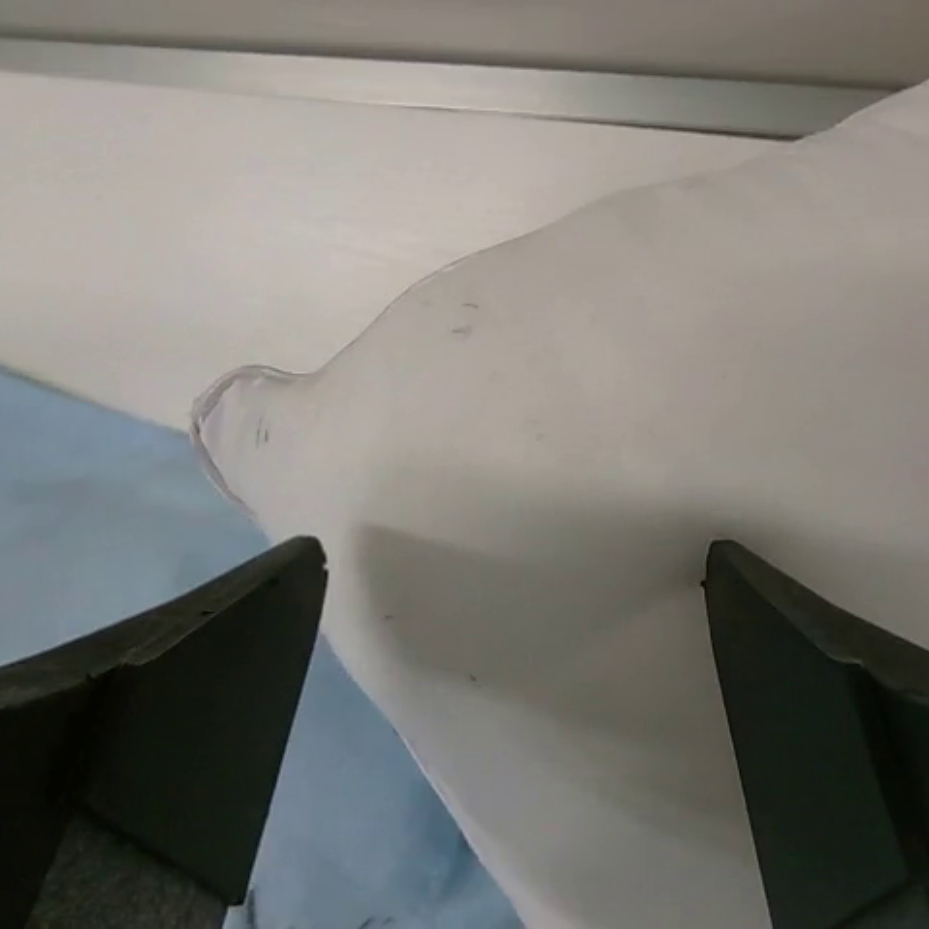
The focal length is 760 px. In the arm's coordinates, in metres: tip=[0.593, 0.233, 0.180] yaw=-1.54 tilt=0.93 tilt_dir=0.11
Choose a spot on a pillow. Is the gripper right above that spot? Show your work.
Pillow: pixel (848, 353)
Spot straight below the gripper: (514, 555)
Gap right in the image ≈ 0.065 m
Gap up in the image ≈ 0.039 m
Image right, in the arm's axes = (cos(yaw), sin(yaw)) = (cos(-1.54), sin(-1.54)) = (0.031, -1.000)
Image up, in the arm's axes = (-sin(yaw), cos(yaw)) = (1.000, 0.031)
Move = gap right × image right + gap up × image up = 0.065 × (0.031, -1.000) + 0.039 × (1.000, 0.031) = (0.041, -0.064) m
Target = tip + move = (0.593, 0.233) + (0.041, -0.064) = (0.634, 0.169) m
Distance to move = √(0.041² + (-0.064)²) = 0.076 m
Lined up (within 0.02 m)? 0.076 ≥ 0.02, so no
